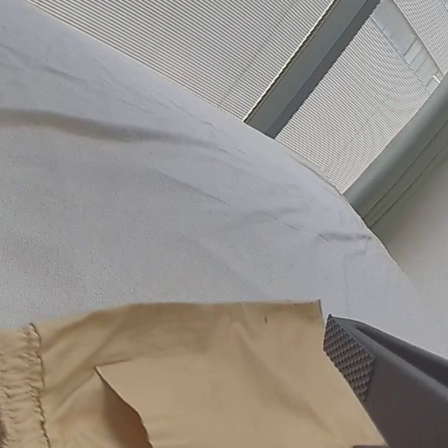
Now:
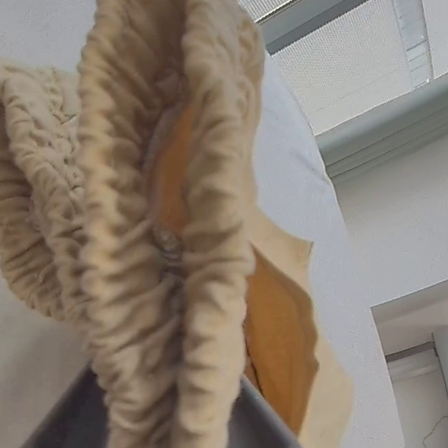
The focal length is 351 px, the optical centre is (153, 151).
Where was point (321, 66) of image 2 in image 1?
[328, 122]
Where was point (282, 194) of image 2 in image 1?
[316, 292]
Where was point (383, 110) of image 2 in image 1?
[402, 136]
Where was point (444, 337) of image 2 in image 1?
out of view
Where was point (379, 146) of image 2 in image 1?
[413, 169]
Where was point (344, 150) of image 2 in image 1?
[381, 188]
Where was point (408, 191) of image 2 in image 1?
out of view
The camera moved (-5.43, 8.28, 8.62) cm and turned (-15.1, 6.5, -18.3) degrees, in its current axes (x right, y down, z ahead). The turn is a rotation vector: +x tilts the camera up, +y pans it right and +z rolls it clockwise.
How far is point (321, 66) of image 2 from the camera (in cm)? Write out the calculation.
Same point in image 1: (328, 122)
Lens distortion: too large to triangulate
Estimated depth ≈ 149.3 cm
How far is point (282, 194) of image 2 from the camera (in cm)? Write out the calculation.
Same point in image 1: (316, 292)
Lens distortion: too large to triangulate
Estimated depth ≈ 51.7 cm
